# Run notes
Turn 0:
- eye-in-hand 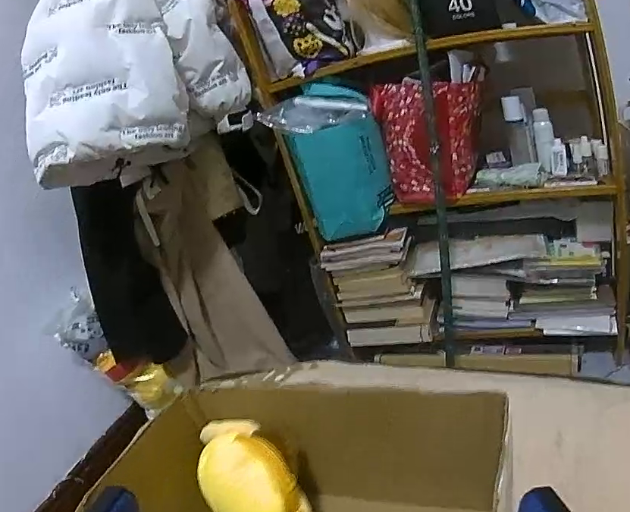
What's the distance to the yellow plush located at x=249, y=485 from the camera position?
Approximately 0.290 meters.
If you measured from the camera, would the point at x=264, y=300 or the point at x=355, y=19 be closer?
The point at x=355, y=19.
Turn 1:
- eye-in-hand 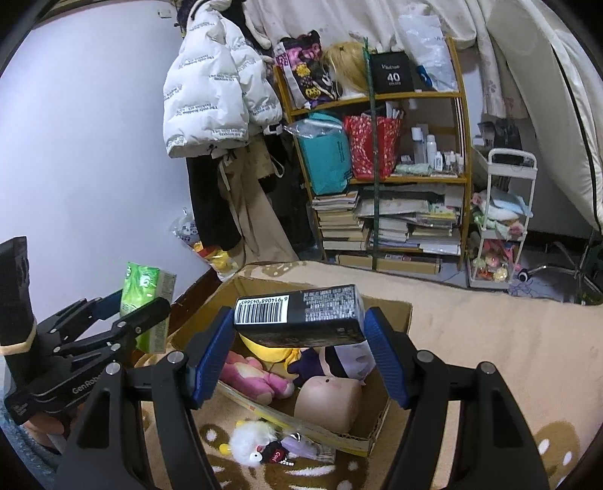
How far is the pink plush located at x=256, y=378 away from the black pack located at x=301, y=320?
Approximately 0.193 meters.
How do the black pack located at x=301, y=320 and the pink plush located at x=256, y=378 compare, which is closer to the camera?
The black pack.
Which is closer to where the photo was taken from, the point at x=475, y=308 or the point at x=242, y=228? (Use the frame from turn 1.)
The point at x=475, y=308.
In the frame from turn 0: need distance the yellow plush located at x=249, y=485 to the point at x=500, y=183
Approximately 0.813 meters.
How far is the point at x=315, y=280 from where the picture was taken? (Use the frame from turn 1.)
Approximately 0.461 meters.
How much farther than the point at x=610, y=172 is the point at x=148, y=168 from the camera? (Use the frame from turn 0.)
Approximately 0.143 meters.
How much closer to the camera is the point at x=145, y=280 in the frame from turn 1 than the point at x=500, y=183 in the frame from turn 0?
0.747 meters.
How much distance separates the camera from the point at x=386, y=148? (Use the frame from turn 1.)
Approximately 0.762 meters.
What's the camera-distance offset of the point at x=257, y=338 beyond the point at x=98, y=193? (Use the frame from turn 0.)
Approximately 0.192 meters.
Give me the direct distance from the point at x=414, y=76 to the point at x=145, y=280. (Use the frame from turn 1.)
Approximately 0.965 meters.
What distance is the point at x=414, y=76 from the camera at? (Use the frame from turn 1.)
Approximately 0.598 meters.
